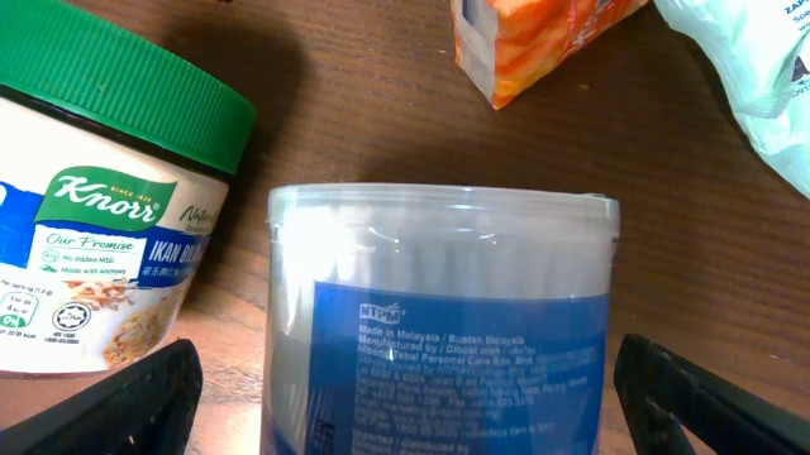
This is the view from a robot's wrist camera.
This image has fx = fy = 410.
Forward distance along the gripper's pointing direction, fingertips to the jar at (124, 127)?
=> 2.3cm
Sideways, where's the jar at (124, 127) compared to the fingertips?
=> left: 6.4cm
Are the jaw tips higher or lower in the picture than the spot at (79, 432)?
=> higher
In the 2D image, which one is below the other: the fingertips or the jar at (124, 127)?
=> the fingertips
